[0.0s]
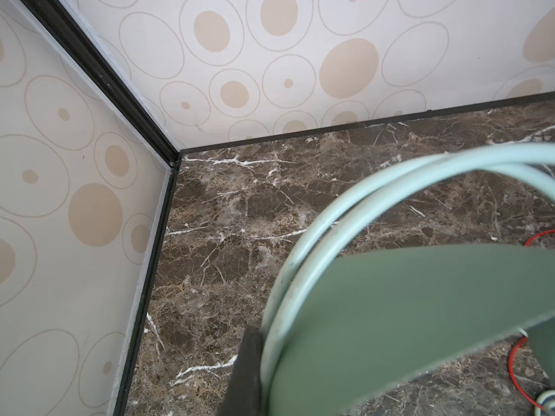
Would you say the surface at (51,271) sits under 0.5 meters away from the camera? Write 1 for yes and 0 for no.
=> 1
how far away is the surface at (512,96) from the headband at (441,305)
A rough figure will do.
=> Roughly 0.64 meters.
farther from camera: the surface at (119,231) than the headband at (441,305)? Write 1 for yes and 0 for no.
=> 1
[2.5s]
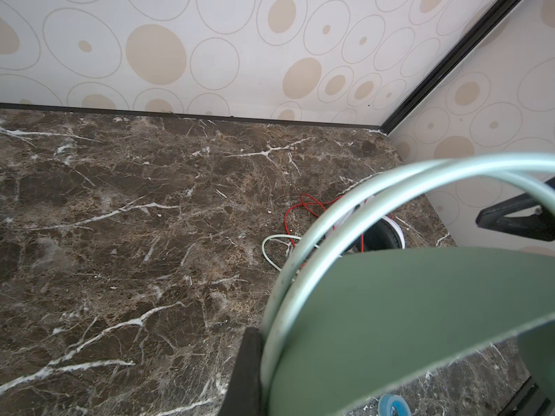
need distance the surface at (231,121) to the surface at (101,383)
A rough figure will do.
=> Roughly 0.50 meters.
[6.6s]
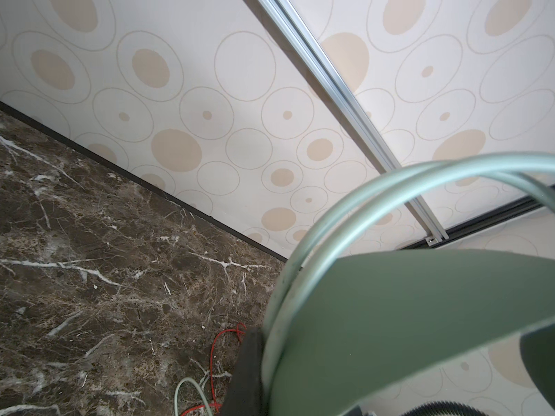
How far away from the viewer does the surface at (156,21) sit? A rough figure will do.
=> Roughly 0.34 meters.
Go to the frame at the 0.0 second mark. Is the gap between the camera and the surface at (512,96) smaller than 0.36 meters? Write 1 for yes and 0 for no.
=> 0
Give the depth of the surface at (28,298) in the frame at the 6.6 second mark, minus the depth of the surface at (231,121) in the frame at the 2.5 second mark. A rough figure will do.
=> -0.27 meters.
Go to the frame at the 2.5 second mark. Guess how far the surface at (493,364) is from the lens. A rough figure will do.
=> Roughly 0.53 meters.
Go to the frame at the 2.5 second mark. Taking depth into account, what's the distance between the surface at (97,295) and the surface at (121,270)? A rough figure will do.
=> Roughly 0.04 meters.
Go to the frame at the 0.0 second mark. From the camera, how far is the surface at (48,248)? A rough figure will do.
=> Roughly 0.32 meters.
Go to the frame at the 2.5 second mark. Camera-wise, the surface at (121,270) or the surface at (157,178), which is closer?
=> The surface at (121,270).
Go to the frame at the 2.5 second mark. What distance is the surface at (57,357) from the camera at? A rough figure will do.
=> Roughly 0.26 meters.
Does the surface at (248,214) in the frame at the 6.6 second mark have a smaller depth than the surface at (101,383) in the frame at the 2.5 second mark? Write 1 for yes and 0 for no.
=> 0
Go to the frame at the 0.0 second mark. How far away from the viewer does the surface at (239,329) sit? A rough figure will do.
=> Roughly 0.37 meters.
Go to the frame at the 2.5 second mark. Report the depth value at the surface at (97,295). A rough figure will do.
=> Roughly 0.30 meters.
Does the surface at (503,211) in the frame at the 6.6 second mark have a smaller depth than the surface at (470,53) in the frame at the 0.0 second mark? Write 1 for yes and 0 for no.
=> 0
